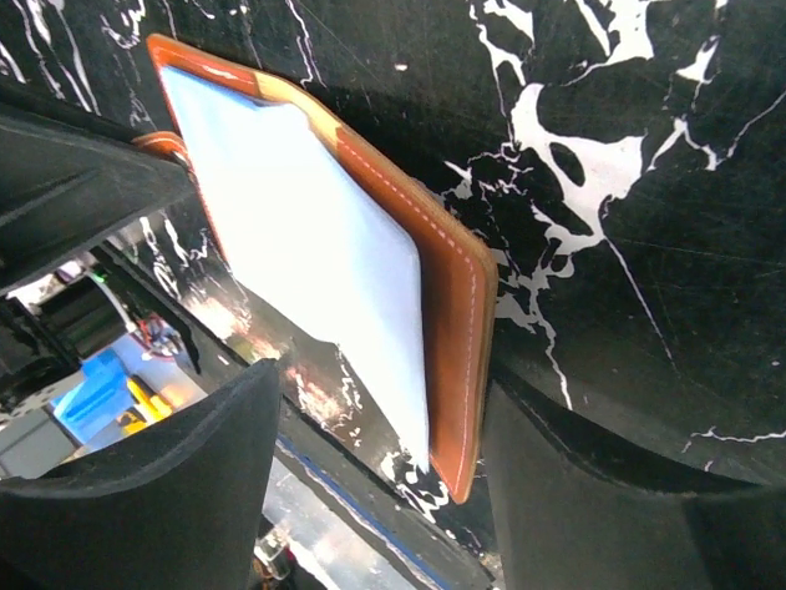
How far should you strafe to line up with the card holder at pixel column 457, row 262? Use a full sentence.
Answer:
Relative to the jaws, the side-to-side position of the card holder at pixel column 457, row 262 is 1.7 cm right.
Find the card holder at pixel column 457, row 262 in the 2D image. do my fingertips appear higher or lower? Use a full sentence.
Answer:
The fingertips are lower in the 2D image.
